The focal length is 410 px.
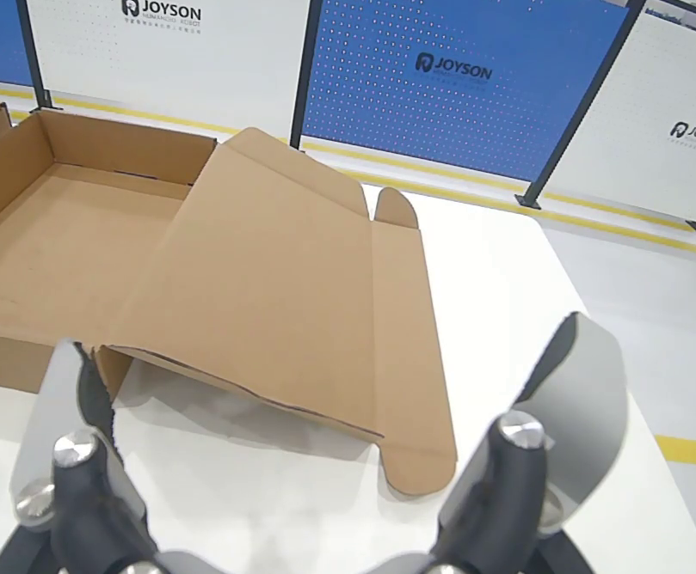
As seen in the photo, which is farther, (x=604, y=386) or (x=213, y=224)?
(x=213, y=224)

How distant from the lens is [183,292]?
29.3cm

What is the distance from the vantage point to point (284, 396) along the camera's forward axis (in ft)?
0.88

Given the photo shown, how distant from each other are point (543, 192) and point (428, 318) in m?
2.69

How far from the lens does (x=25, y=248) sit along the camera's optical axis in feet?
1.20

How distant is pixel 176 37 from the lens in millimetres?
2110

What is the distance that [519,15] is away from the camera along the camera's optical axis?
208.8cm

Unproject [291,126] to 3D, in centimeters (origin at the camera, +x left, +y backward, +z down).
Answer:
(32.8, -244.0, -93.1)

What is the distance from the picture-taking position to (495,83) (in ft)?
7.54

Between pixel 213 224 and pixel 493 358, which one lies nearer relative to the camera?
pixel 213 224

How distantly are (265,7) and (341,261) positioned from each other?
2.14 meters

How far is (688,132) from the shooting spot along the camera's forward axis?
94.97 inches

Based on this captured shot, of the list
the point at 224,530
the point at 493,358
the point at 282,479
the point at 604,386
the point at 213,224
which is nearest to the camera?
the point at 604,386

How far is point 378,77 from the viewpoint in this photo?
2.28 m

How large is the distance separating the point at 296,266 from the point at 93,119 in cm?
30.8

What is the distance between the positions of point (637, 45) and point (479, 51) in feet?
2.48

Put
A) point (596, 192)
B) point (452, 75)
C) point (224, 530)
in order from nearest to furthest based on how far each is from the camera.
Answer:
point (224, 530)
point (452, 75)
point (596, 192)

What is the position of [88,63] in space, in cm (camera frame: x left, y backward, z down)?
(142.8, -216.8, -125.1)

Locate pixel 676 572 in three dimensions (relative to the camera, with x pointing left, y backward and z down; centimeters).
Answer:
(-24.1, -29.1, 20.7)

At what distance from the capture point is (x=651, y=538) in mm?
307

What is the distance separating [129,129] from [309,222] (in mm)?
240

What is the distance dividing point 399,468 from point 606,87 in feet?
8.68
